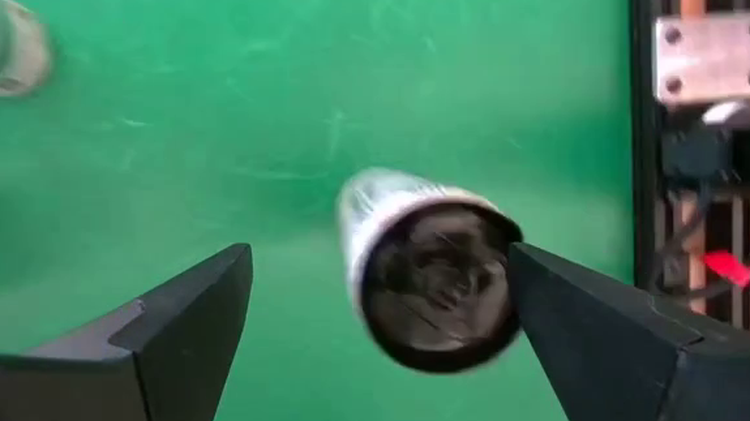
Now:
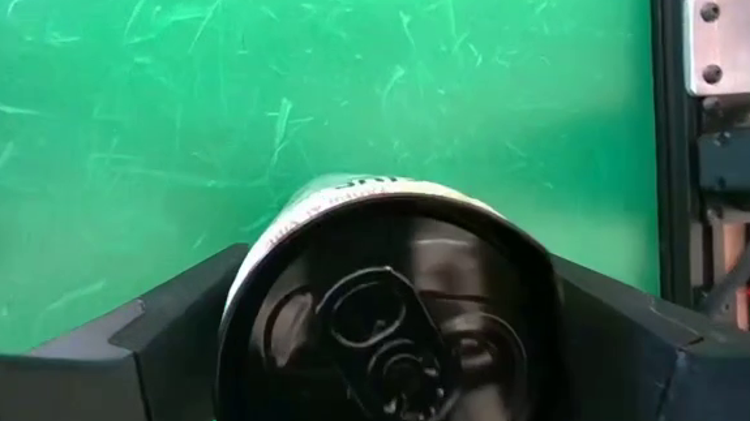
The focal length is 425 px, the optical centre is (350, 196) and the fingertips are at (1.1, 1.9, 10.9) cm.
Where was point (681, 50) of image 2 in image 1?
[650, 64]
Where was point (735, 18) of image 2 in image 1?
[694, 41]
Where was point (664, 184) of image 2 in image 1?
[637, 169]
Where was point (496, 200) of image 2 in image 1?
[500, 184]
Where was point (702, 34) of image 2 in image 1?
[666, 53]
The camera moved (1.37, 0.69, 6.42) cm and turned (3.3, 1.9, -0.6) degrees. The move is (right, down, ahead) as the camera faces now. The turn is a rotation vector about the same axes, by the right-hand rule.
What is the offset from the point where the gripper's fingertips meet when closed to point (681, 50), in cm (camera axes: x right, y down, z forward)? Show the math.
Match in image 1: (650, 64)
Lens distortion: small
With the camera's turn undone = (650, 64) rotated by (-3.3, -1.9, 0.6) degrees = (626, 96)
Parallax in x = 626 - 681 = -55 px
Pixels from centre = 626 - 350 = 276 px
Depth = (focal length * move right - pixels from centre * move ahead) / parallax = (425 * 1.37 - 276 * 6.42) / (-55) = (582.25 - 1771.92) / (-55) = -1189.67 / (-55) = 21.6 cm
Right of the camera ≈ 17.1 cm
Down from the camera ≈ -7.6 cm
From the fingertips = (right, down, depth) - fingertips = (17.1, -7.6, 21.6) - (1.1, 1.9, 10.9) = (16.0, -9.5, 10.7) cm
Between the fingers? no
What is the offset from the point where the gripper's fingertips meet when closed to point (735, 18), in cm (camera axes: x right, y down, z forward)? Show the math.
Match in image 1: (694, 41)
Lens distortion: small
With the camera's turn undone = (694, 41) rotated by (-3.3, -1.9, 0.6) degrees = (667, 75)
Parallax in x = 667 - 735 = -68 px
Pixels from centre = 667 - 350 = 317 px
Depth = (focal length * move right - pixels from centre * move ahead) / parallax = (425 * 1.37 - 317 * 6.42) / (-68) = (582.25 - 2035.14) / (-68) = -1452.89 / (-68) = 21.4 cm
Right of the camera ≈ 19.6 cm
Down from the camera ≈ -9.1 cm
From the fingertips = (right, down, depth) - fingertips = (19.6, -9.1, 21.4) - (1.1, 1.9, 10.9) = (18.5, -11.0, 10.5) cm
Between the fingers? no
